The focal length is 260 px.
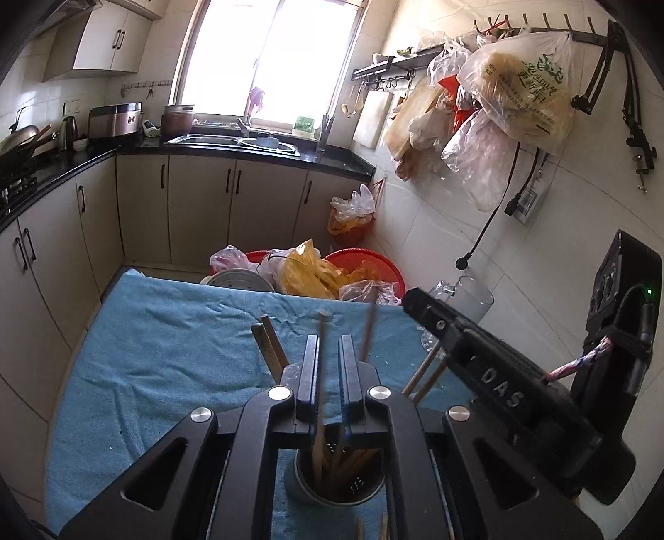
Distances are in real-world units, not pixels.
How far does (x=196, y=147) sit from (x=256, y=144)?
36.5 cm

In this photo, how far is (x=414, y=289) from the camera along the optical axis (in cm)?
16.2

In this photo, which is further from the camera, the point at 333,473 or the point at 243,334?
the point at 243,334

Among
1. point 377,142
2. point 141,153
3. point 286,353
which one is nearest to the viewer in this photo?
point 286,353

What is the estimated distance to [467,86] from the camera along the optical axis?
38.1cm

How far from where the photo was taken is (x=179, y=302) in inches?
14.84

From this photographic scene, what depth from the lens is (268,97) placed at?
1.42m

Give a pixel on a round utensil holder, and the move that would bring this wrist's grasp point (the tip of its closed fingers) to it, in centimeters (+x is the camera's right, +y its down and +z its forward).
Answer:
(336, 482), offset (0.6, 15.5, 4.9)

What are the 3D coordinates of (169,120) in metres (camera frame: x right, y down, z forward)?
(-0.989, -0.960, 1.113)

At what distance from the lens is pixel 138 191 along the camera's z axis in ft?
3.44

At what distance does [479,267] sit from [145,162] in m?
1.51

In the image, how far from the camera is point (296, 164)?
3.877 ft

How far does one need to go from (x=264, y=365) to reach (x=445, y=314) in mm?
282

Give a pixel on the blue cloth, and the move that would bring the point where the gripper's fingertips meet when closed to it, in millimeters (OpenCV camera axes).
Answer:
(166, 353), offset (-233, 75, 167)

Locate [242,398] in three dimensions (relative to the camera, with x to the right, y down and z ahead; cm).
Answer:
(-11.3, 15.7, 29.1)

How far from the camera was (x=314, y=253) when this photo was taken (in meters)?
0.81

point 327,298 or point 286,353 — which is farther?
point 327,298

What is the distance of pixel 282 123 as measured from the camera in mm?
1543

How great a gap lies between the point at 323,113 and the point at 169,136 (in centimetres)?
105.6
